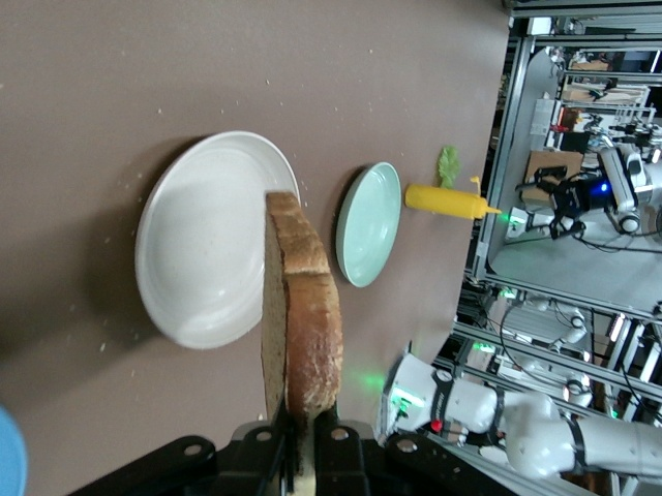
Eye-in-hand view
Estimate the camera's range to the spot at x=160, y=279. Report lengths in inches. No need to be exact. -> 13 in
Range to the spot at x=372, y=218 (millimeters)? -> 680 mm
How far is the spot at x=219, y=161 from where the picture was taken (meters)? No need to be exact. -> 0.35 m
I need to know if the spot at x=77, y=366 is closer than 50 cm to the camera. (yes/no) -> yes
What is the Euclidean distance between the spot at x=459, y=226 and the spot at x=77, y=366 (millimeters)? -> 1229 mm
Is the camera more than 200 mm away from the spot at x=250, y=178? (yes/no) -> yes
